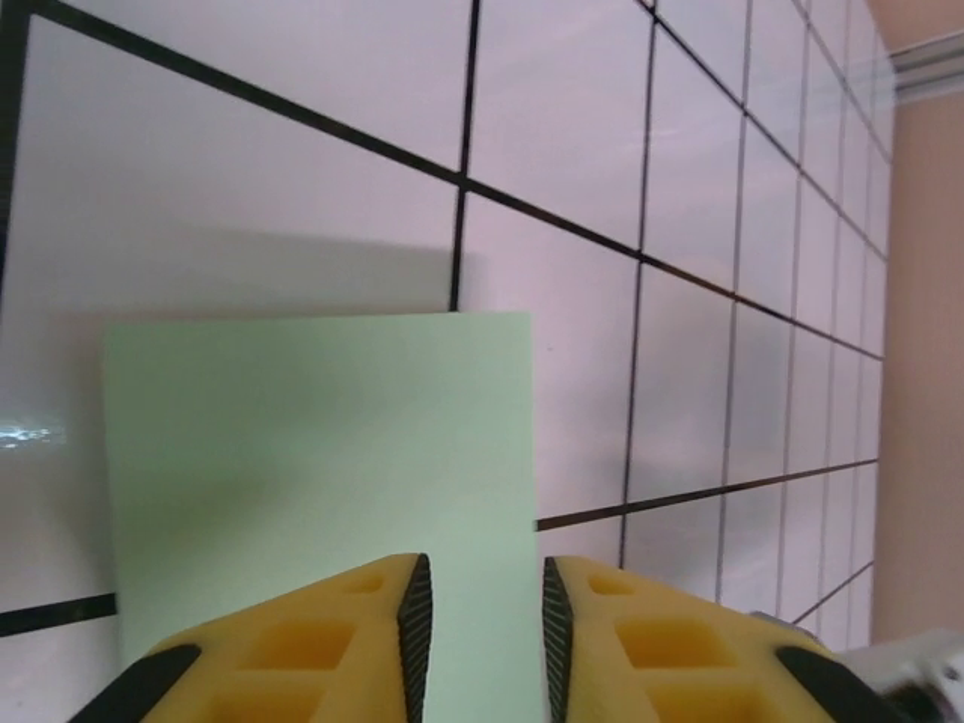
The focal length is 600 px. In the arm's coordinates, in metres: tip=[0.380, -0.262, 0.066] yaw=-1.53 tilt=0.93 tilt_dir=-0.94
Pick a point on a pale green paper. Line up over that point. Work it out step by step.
Pale green paper: pixel (286, 452)
Spot straight below the gripper: (299, 520)
Gap right in the picture ≈ -0.002 m
Gap up in the picture ≈ 0.015 m
Picture right, in the arm's axes = (cos(yaw), sin(yaw)) = (cos(-1.53), sin(-1.53)) = (0.041, -0.999)
Picture up, in the arm's axes = (-sin(yaw), cos(yaw)) = (0.999, 0.041)
Move = gap right × picture right + gap up × picture up = -0.002 × (0.041, -0.999) + 0.015 × (0.999, 0.041) = (0.015, 0.003) m
New position = tip + move = (0.380, -0.262) + (0.015, 0.003) = (0.395, -0.259) m
Distance to move = √(0.015² + 0.003²) = 0.015 m
Lined up before moving (within 0.02 m)? 0.015 < 0.02, so yes
